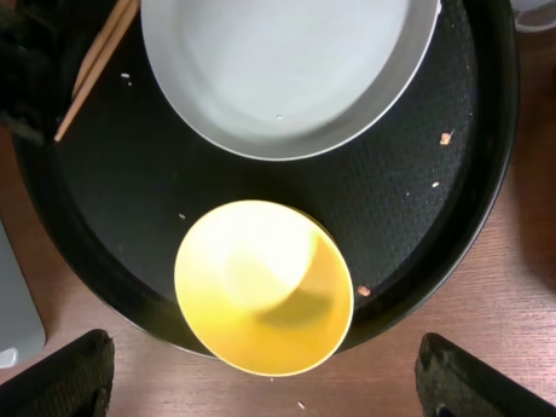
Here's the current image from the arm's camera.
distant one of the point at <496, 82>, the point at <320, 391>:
point at <320, 391>
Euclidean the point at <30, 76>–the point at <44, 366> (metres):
0.194
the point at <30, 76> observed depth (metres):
0.207
